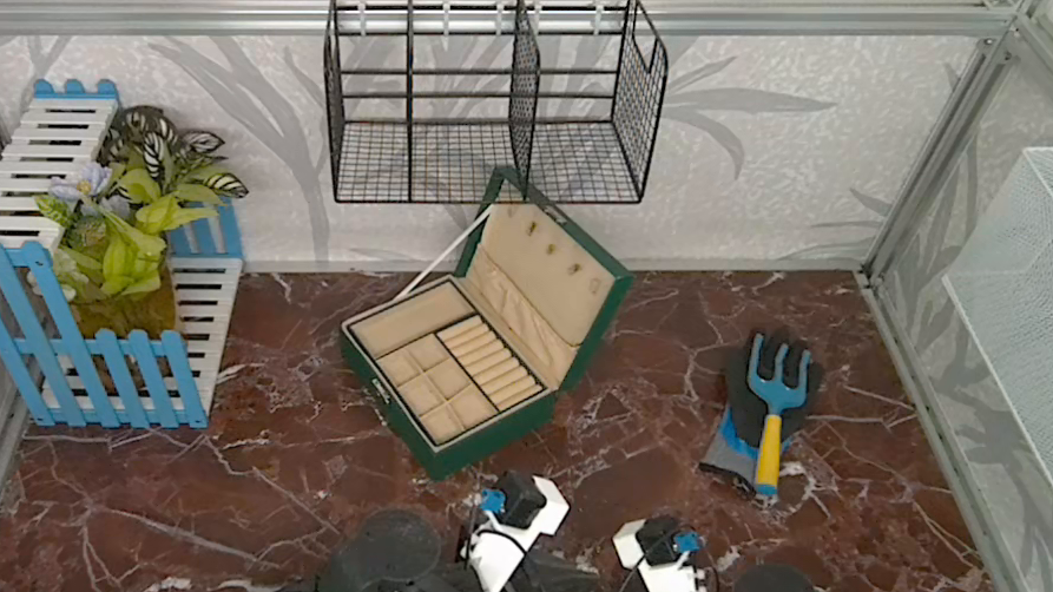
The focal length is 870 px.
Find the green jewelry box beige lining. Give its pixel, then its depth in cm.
(459, 364), 105.2 cm
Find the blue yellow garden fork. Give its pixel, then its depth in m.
(777, 392), 1.069 m
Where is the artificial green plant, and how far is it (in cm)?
(111, 221), 89.9 cm
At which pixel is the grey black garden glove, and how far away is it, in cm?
(731, 458), 103.0 cm
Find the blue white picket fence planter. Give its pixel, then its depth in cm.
(5, 257), 86.4 cm
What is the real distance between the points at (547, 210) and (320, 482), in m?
0.41
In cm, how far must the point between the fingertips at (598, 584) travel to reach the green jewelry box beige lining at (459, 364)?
40.9
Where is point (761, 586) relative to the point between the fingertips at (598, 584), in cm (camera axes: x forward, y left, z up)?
-5.4, -10.9, 1.3
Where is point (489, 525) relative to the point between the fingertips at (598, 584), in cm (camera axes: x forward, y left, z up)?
-7.4, 9.2, 6.3
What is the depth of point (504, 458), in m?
1.03
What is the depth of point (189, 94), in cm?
106.5
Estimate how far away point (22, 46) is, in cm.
100.9
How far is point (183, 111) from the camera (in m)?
1.07
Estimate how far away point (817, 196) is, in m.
1.19
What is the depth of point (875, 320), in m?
1.21
